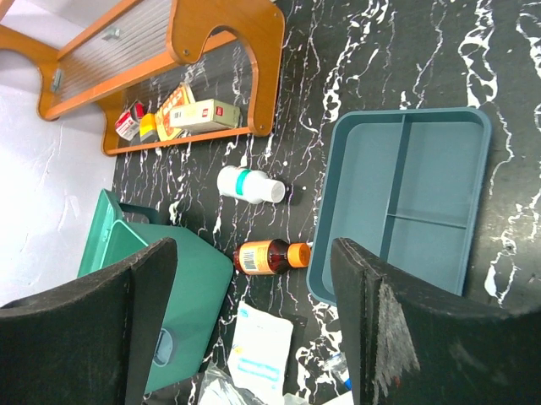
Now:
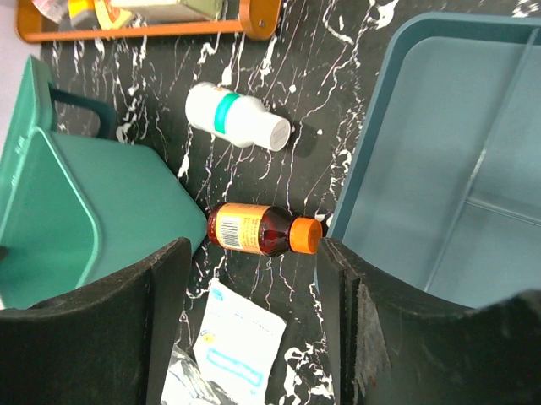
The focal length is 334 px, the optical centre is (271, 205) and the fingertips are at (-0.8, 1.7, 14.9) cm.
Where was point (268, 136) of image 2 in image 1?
[269, 192]
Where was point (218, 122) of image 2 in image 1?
[238, 188]
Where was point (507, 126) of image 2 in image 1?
[409, 169]
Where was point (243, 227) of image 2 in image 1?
[257, 254]
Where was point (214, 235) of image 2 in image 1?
[238, 264]
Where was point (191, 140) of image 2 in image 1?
[222, 206]
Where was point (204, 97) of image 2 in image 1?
[229, 173]
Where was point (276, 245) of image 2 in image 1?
[280, 265]
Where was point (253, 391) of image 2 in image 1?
[273, 386]
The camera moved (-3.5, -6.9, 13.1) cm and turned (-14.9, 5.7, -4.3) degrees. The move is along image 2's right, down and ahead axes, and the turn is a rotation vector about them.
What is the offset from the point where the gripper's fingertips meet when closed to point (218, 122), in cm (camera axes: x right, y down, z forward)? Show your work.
Match in image 1: (238, 188)
Lens distortion: small
Corrected for the turn = (238, 188) rotated by (14.9, -5.7, 4.3) degrees = (206, 93)
Shift in y = 93 - 122 = -29 px
Pixels from centre = 93 - 205 = -112 px
Depth = (focal length × move down - pixels from centre × move ahead) / shift = (334 × (-6.9) - (-112) × 13.1) / (-29) = (-2304.6 - (-1467.2)) / (-29) = -837.4 / (-29) = 28.9 cm
Right of the camera = (x - centre x) × depth / focal length = (218 - 271) × 28.9 / 334 = -4.6 cm
Down from the camera = (y - centre y) × depth / focal length = (122 - 205) × 28.9 / 334 = -7.2 cm
Offset = (right, down, depth) - fingertips = (-4.6, -7.2, 28.9) - (-0.8, 1.7, 14.9) = (-3.8, -8.9, 14.0) cm
Is that point where the fingertips would close? no
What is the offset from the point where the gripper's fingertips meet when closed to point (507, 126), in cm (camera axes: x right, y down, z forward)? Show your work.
Match in image 1: (409, 169)
Lens distortion: small
Corrected for the turn = (409, 169) rotated by (14.9, -5.7, 4.3) degrees = (384, 89)
Shift in x = 384 - 507 = -123 px
Pixels from centre = 384 - 271 = 113 px
Depth = (focal length × move right - pixels from centre × move ahead) / shift = (334 × (-3.5) - 113 × 13.1) / (-123) = (-1169 - 1480.3) / (-123) = -2649.3 / (-123) = 21.5 cm
Right of the camera ≈ 15.5 cm
Down from the camera ≈ -5.2 cm
Offset = (right, down, depth) - fingertips = (15.5, -5.2, 21.5) - (-0.8, 1.7, 14.9) = (16.3, -6.9, 6.6) cm
Is that point where the fingertips would close? no
